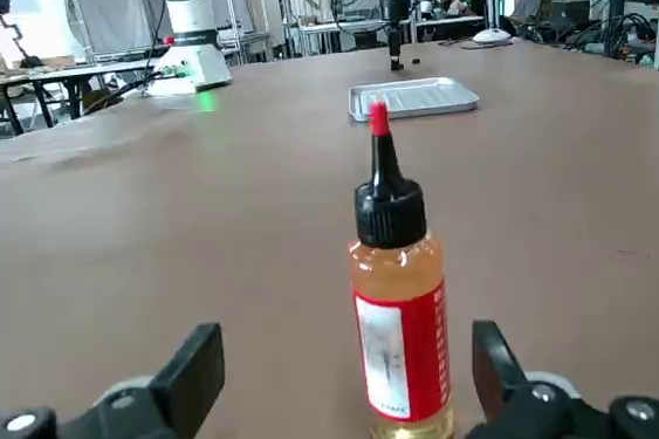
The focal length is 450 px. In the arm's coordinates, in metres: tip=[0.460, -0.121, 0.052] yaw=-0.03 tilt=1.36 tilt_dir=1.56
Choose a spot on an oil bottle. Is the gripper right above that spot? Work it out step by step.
Oil bottle: at (398, 306)
Going straight down, the gripper lands at: (351, 325)
Gap right in the image ≈ 0.017 m
Gap up in the image ≈ -0.010 m (measured in the arm's xy plane; from this camera angle, the point appears above the landing spot)
Image right, in the arm's axes = (cos(yaw), sin(yaw)) = (cos(-0.03), sin(-0.03)) = (1.000, -0.030)
Image up, in the arm's axes = (-sin(yaw), cos(yaw)) = (0.030, 1.000)
Move = gap right × image right + gap up × image up = 0.017 × (1.000, -0.030) + (-0.010) × (0.030, 1.000) = (0.017, -0.011) m
Target = tip + move = (0.460, -0.121) + (0.017, -0.011) = (0.477, -0.132) m
Length of the move = √(0.017² + (-0.011)²) = 0.02025 m
Lined up (within 0.02 m)? 0.02025 ≥ 0.02, so no
